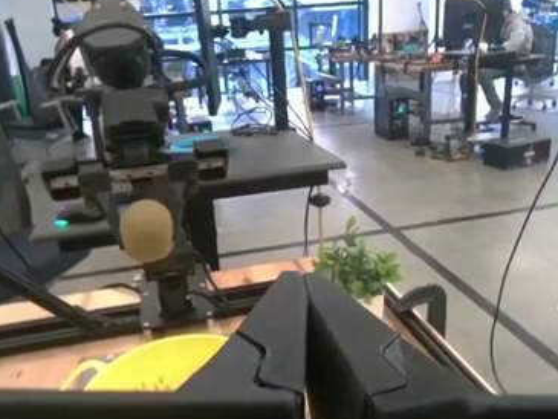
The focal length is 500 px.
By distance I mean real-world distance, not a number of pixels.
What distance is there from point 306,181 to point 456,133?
393.8cm

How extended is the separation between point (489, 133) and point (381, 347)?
509.5 cm

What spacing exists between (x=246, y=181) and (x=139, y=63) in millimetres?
722

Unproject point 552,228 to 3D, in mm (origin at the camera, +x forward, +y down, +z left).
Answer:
(3106, 118, -1688)

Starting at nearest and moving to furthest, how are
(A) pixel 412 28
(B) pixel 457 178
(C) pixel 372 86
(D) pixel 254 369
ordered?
(D) pixel 254 369 < (B) pixel 457 178 < (A) pixel 412 28 < (C) pixel 372 86

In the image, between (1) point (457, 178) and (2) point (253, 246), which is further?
(1) point (457, 178)

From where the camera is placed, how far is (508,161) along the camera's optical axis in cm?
424.9

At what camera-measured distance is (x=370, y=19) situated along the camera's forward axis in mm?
5592

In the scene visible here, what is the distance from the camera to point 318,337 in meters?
0.082

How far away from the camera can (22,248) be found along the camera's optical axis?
194.4 centimetres

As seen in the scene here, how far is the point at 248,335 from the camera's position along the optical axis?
2.89 inches

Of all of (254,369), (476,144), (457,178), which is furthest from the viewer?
(476,144)

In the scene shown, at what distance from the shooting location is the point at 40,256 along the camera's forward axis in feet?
6.112

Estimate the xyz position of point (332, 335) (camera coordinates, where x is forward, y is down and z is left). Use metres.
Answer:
(0.077, 0.019, -0.008)

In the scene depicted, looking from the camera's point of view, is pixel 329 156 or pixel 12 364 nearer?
pixel 12 364

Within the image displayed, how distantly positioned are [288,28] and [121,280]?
1.855m

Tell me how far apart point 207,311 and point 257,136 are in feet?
2.696

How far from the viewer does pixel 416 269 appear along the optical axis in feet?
8.994

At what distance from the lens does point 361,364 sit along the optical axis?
66mm

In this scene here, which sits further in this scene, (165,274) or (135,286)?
(135,286)

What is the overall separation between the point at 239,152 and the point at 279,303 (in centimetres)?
133.0

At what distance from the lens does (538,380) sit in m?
1.884

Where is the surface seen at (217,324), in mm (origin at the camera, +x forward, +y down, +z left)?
(846, 197, 105)
